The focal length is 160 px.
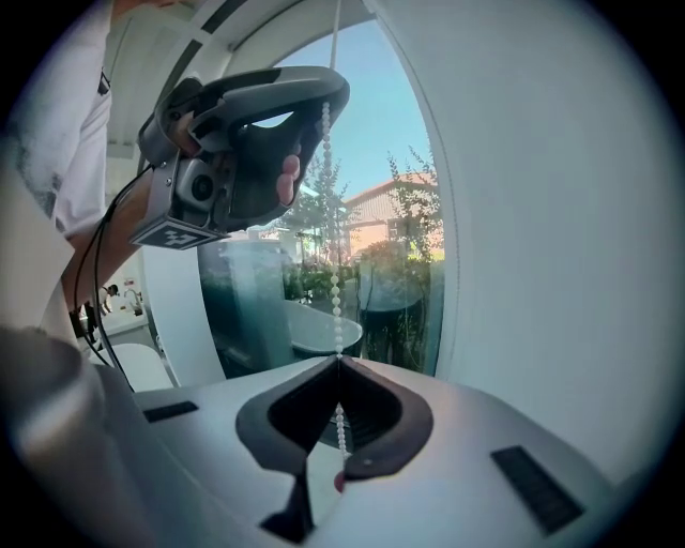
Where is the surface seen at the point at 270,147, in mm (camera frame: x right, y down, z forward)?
(-53, -96, 95)

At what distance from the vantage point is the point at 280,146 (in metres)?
0.096

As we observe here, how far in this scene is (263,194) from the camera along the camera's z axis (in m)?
0.113

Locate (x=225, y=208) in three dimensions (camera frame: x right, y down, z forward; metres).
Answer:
(-0.096, -0.057, 0.111)

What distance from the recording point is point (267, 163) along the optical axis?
0.332ft

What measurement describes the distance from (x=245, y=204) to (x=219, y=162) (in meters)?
0.042

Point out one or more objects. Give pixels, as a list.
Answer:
- bead chain (335, 267)

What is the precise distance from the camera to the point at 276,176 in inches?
4.19

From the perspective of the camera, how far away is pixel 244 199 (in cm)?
11.3

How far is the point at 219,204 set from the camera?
0.108m

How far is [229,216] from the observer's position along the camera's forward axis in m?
0.117

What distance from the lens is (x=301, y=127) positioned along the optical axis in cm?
9.3

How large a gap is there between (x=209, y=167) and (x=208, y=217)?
0.130ft

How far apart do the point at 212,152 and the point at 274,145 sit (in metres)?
0.050
